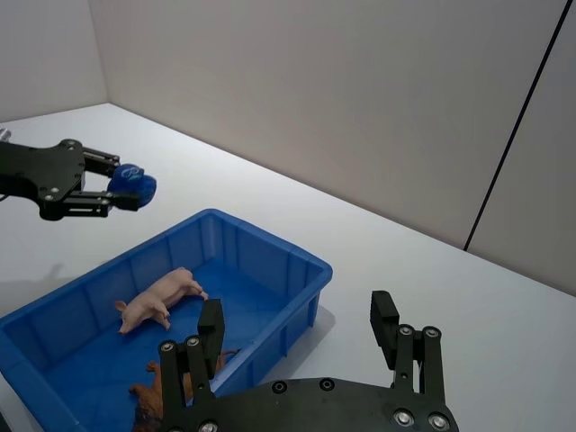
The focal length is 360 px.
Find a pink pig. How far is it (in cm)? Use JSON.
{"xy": [150, 303], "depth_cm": 35.4}
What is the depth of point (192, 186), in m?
0.61
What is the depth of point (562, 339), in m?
0.38
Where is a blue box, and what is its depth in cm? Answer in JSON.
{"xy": [67, 362], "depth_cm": 32.5}
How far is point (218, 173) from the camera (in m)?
0.66
